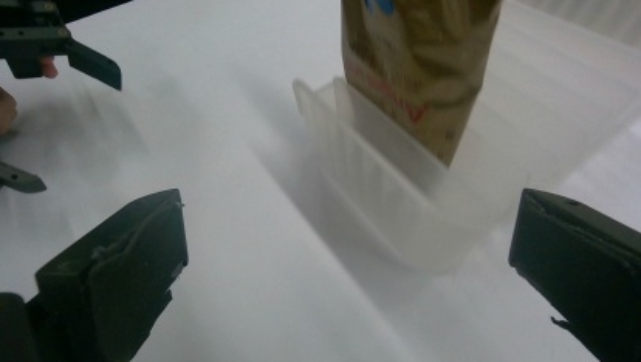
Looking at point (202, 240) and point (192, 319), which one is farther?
point (202, 240)

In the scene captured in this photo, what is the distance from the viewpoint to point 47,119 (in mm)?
304

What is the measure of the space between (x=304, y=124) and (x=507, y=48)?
18.7 cm

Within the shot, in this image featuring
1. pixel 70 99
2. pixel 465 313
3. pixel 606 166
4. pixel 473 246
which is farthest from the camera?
pixel 70 99

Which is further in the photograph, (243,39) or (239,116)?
(243,39)

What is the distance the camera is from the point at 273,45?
0.34m

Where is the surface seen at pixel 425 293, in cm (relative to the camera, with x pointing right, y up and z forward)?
(6.3, -6.8, 20.3)

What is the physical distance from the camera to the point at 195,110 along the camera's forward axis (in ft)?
0.99

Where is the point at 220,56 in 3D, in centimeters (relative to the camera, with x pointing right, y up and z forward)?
(-10.2, 12.7, 34.0)

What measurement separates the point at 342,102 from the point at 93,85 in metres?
0.26

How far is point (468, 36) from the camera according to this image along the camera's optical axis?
5.53 inches

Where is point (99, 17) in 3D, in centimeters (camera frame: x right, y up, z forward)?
(-25.8, 19.1, 38.8)

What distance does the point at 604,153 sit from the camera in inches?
9.77

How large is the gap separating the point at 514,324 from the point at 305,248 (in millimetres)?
131

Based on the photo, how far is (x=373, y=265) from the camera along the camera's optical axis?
0.704 ft

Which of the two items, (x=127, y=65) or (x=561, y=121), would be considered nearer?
(x=561, y=121)

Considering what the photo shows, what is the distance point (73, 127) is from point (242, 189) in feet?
0.58

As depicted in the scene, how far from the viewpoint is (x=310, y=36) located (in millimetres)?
349

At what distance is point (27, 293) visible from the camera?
0.723 feet

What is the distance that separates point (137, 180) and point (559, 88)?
0.34 meters

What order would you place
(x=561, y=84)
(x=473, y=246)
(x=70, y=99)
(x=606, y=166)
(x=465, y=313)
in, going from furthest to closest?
(x=70, y=99) > (x=561, y=84) > (x=606, y=166) > (x=473, y=246) > (x=465, y=313)

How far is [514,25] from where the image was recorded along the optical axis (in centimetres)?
28.5

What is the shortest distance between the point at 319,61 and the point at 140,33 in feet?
0.69
